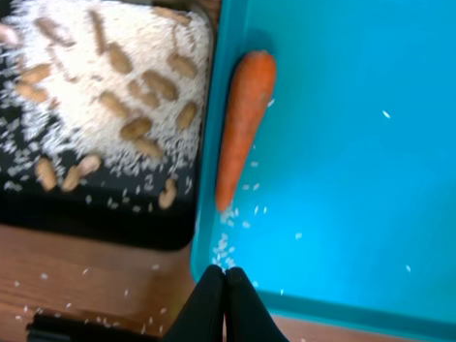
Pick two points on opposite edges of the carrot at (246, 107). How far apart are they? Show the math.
Actual size ≈ 12.7 cm
Edge pixels: (221, 211), (261, 51)
Apparent size = √((261 − 221)² + (211 − 51)²) = 165 px
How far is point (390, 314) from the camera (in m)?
0.30
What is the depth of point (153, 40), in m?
0.22
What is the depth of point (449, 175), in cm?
24.3
